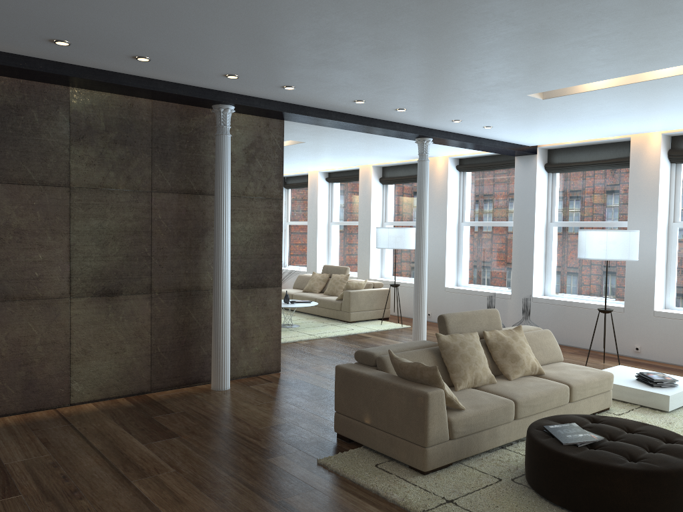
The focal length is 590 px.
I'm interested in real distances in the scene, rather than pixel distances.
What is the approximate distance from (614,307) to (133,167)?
21.4 feet

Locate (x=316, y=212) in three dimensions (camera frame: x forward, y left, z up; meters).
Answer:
(13.65, 0.58, 1.01)

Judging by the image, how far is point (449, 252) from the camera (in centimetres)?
1068

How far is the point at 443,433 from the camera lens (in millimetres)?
4052

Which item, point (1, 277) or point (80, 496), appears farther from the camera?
point (1, 277)

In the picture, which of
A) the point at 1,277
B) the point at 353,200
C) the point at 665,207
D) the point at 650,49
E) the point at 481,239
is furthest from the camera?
the point at 353,200

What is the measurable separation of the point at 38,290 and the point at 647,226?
7.29 metres

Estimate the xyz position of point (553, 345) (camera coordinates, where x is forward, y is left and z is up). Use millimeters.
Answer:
(5915, -2124, -890)

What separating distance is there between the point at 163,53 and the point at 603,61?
11.1 feet

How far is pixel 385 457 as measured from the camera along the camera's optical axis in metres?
4.29

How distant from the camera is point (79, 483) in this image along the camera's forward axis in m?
3.80

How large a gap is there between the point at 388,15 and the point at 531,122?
397cm

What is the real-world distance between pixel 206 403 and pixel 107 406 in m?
0.90

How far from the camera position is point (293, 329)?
9691 mm

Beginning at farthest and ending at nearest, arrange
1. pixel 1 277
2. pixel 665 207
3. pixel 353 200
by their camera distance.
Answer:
pixel 353 200 > pixel 665 207 > pixel 1 277

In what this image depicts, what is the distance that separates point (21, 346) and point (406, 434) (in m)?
3.44

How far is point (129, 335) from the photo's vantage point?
18.8 ft

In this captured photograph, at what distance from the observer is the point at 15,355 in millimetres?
5129

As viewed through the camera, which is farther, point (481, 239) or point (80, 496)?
point (481, 239)

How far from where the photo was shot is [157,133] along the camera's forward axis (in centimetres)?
582

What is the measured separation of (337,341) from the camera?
888cm

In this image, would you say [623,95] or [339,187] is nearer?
[623,95]

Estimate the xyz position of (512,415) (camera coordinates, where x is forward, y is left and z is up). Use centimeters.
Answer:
(453, -131, -122)
